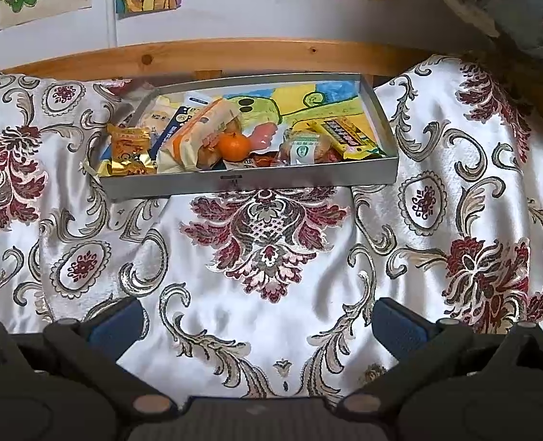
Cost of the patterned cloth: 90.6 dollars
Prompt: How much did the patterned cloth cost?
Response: The patterned cloth cost 90.6 dollars.

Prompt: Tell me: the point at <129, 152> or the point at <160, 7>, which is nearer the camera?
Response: The point at <129, 152> is closer to the camera.

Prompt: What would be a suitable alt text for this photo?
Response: A robot gripper faces a grey tray of packets and a round orange item on a white cloth with burgundy patterns.

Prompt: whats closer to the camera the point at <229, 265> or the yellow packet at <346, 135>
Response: Looks like the point at <229, 265>.

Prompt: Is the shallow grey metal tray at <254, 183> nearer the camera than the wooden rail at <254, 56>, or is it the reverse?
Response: It's the shallow grey metal tray.

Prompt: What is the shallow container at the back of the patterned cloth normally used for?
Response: It is normally used for holding or carrying small items.

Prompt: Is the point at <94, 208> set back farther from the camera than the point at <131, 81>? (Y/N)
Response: N

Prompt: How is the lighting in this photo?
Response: Bright enough to see clearly

